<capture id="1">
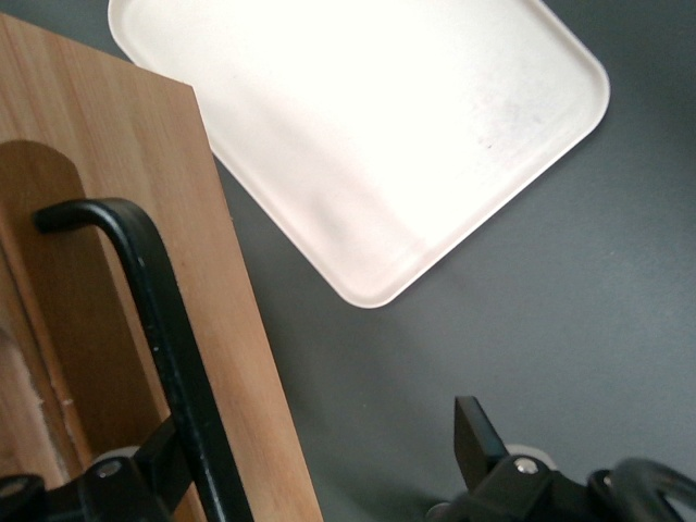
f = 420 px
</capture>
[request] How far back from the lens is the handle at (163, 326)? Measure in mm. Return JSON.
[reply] {"answer_mm": 112}
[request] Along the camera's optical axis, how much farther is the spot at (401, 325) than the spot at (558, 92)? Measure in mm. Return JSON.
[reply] {"answer_mm": 73}
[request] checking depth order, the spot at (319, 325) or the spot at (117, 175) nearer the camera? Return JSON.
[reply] {"answer": "spot at (117, 175)"}
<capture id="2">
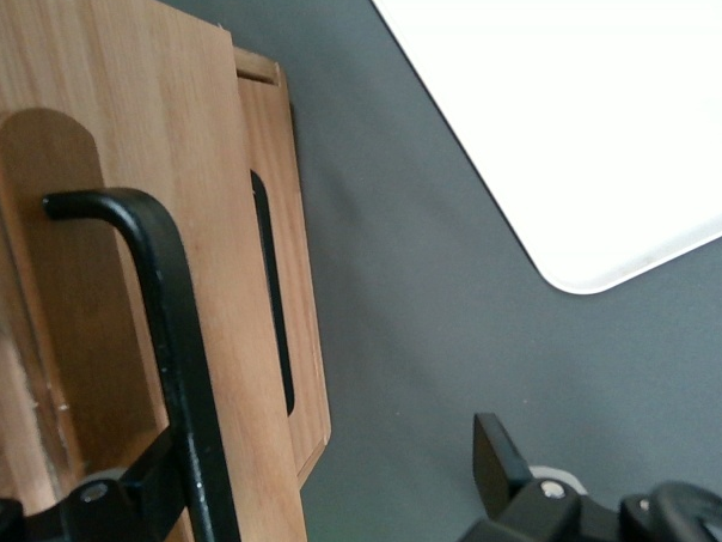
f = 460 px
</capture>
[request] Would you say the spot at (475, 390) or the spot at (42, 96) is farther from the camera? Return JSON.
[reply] {"answer": "spot at (475, 390)"}
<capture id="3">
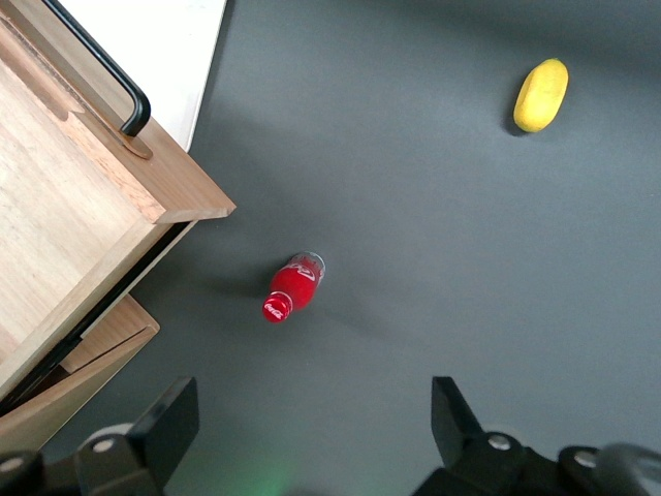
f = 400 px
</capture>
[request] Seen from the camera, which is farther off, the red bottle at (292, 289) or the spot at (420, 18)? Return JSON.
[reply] {"answer": "spot at (420, 18)"}
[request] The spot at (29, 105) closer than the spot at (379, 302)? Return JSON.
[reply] {"answer": true}
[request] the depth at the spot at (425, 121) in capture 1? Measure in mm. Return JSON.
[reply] {"answer_mm": 342}
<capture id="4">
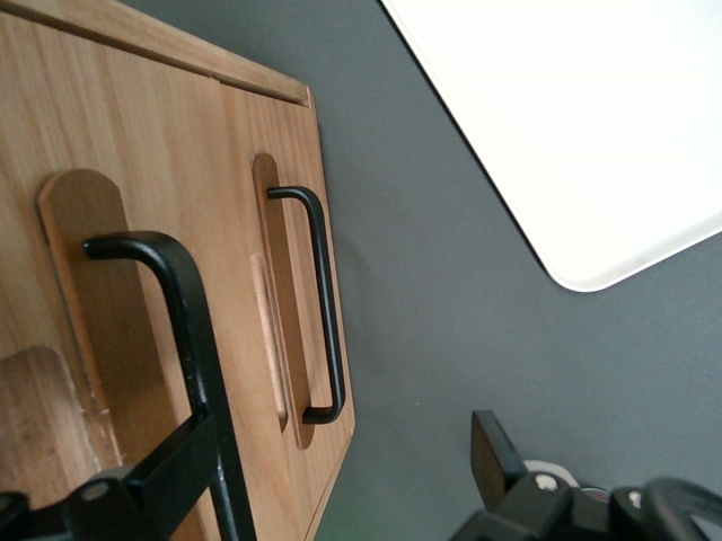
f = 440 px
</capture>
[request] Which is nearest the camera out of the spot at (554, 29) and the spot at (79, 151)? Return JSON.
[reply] {"answer": "spot at (79, 151)"}
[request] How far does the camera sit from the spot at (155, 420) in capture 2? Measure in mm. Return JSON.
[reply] {"answer_mm": 165}
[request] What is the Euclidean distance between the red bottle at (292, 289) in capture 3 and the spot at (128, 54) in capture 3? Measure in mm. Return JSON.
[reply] {"answer_mm": 414}
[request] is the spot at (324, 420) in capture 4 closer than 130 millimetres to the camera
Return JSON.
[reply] {"answer": false}
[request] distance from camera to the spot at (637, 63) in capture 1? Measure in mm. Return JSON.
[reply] {"answer_mm": 297}
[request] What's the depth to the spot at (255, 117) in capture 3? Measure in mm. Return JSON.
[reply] {"answer_mm": 556}
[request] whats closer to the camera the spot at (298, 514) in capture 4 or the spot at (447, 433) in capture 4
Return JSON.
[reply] {"answer": "spot at (298, 514) in capture 4"}
